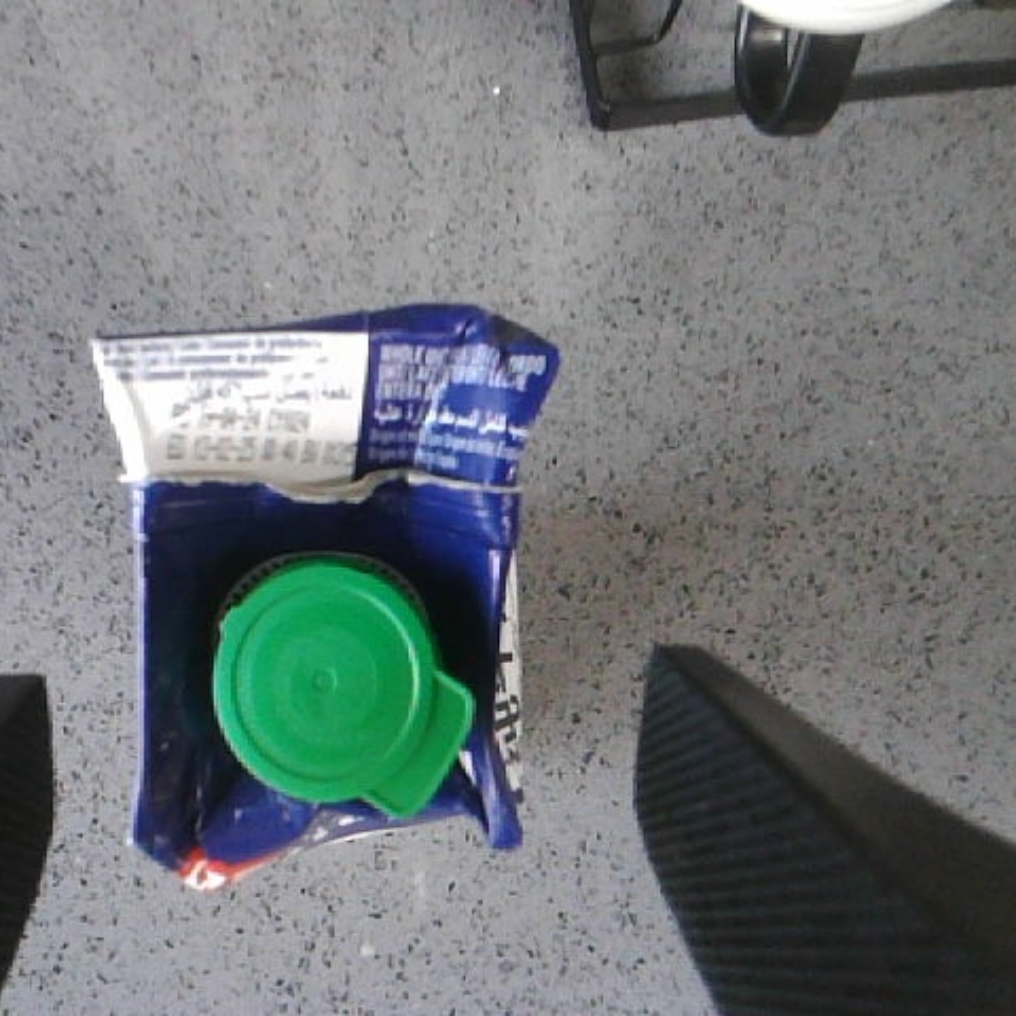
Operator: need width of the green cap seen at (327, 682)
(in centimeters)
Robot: 3.6
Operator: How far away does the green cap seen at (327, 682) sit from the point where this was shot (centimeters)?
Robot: 14.1
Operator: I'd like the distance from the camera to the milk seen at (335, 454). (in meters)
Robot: 0.150
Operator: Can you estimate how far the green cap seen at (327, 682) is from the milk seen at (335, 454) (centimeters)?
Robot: 3.2
